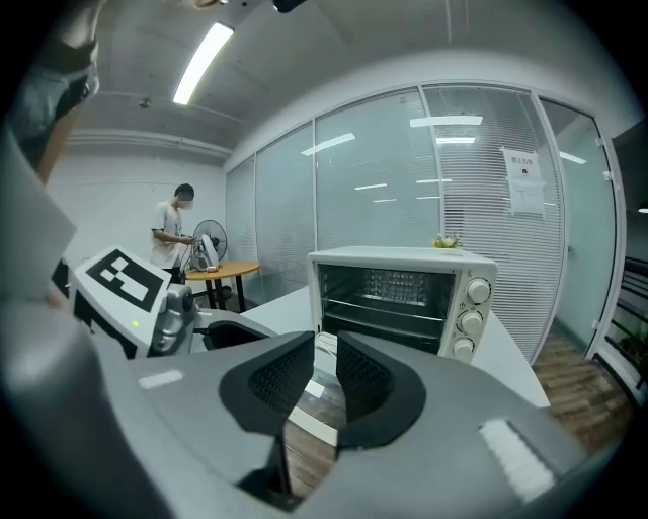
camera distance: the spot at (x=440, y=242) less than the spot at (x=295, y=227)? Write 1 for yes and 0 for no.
1
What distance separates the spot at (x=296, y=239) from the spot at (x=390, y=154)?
121.9 centimeters.
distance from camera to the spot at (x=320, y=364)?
33.6 centimeters.
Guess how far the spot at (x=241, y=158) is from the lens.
217.8 centimeters.
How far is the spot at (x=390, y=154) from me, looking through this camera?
102.8 centimeters.
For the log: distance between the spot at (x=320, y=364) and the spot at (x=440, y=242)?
86.8 centimeters.
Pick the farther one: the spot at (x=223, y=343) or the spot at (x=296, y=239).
The spot at (x=296, y=239).
